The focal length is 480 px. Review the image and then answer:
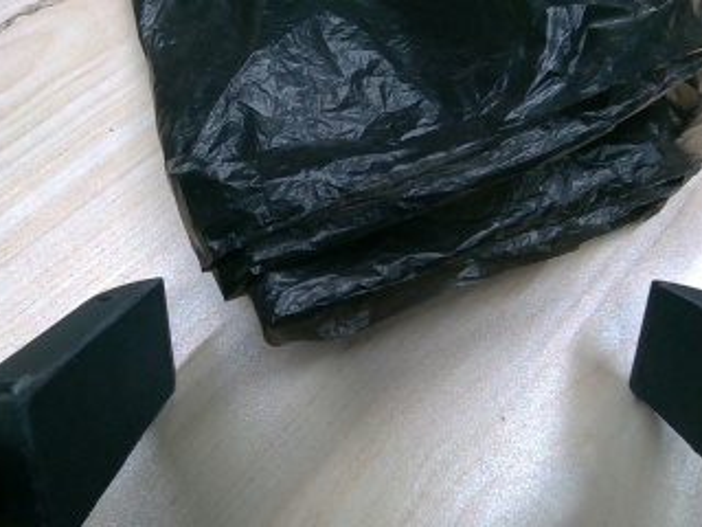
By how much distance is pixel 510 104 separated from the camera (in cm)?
8.2

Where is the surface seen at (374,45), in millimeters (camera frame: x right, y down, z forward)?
(5, -47, 102)

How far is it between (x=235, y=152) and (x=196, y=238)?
0.02 m

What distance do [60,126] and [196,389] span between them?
8.5cm

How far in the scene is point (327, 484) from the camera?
91mm

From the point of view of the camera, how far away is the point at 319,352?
102mm

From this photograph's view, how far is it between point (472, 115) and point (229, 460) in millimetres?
80

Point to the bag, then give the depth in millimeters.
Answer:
(444,165), 78 millimeters

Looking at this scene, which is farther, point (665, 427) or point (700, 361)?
point (665, 427)

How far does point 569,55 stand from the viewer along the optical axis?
0.268 feet

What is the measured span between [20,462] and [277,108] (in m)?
0.07

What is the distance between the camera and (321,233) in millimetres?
79

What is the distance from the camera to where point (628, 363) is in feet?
0.33

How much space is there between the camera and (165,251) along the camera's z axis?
0.11 meters

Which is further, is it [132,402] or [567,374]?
[567,374]

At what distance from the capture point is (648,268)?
0.11 metres

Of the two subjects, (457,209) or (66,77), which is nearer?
(457,209)

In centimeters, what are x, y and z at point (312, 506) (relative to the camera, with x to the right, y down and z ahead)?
(-0.7, 4.5, 8.9)
